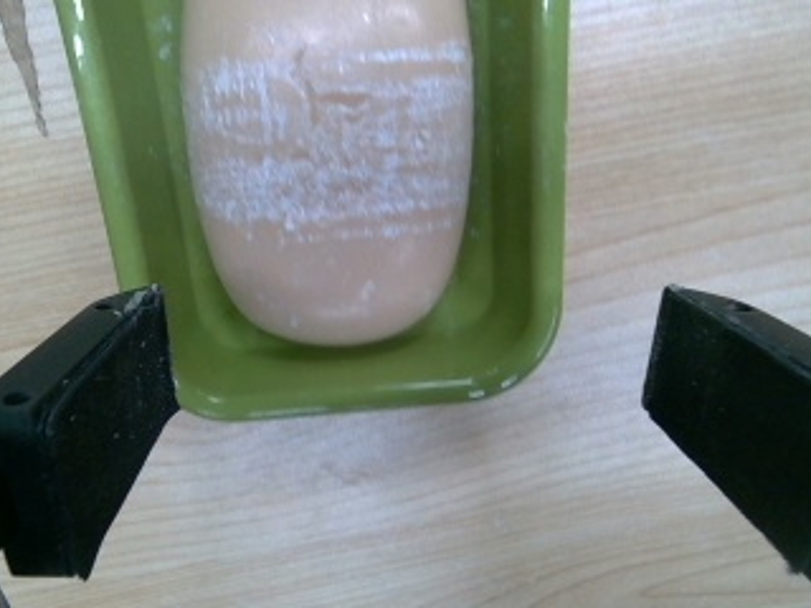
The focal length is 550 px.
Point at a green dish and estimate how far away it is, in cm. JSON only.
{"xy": [525, 229], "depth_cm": 11.6}
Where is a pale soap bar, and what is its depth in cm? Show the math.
Location: (328, 163)
Edge pixels: (191, 173), (470, 173)
Apparent size = 470 − 191 = 279 px
True size ≈ 5.6 cm
Depth = focal length × true size / apparent size = 550 × 5.6 / 279 = 11.0 cm
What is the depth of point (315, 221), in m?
0.11
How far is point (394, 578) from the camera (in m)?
0.18
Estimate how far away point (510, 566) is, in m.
0.18
